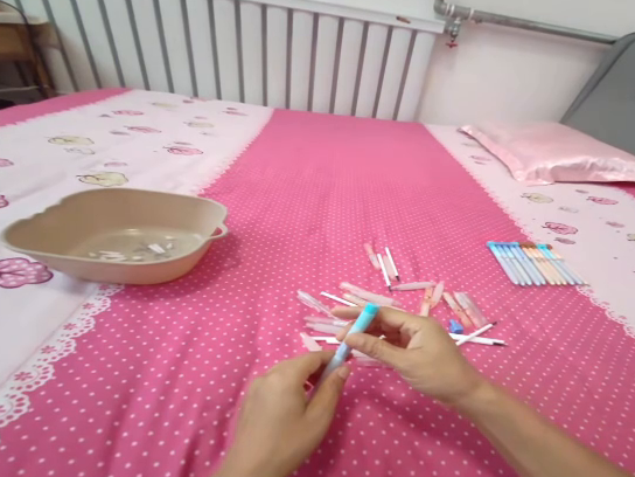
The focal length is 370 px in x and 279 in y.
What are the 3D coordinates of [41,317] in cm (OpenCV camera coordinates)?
(-29.2, 11.4, 45.1)

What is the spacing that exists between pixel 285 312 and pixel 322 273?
11.0 cm

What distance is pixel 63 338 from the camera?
0.42 metres

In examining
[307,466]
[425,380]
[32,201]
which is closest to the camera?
[425,380]

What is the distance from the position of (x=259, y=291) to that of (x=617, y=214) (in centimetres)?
94.3

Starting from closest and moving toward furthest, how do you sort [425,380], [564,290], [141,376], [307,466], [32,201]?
[425,380], [307,466], [141,376], [564,290], [32,201]

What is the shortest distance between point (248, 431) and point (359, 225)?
1.682ft

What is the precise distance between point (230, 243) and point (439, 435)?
449mm

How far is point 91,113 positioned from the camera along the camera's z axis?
131.7 cm

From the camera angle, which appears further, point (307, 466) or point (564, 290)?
point (564, 290)

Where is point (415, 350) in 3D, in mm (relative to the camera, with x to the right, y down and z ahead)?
(75, 113, 266)

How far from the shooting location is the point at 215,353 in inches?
15.37

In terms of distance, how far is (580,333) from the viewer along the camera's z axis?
43.4 cm

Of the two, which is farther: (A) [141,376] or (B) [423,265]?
(B) [423,265]

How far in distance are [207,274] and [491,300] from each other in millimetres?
400

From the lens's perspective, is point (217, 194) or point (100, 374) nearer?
point (100, 374)

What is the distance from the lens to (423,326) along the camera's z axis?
0.901 feet

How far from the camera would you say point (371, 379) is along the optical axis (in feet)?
1.17

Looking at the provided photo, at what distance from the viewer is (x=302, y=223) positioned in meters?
0.69

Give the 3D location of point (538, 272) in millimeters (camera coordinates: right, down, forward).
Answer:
(372, 75, 561)

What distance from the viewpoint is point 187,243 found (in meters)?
0.60

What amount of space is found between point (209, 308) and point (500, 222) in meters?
0.63

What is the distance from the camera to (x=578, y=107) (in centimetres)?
158.1
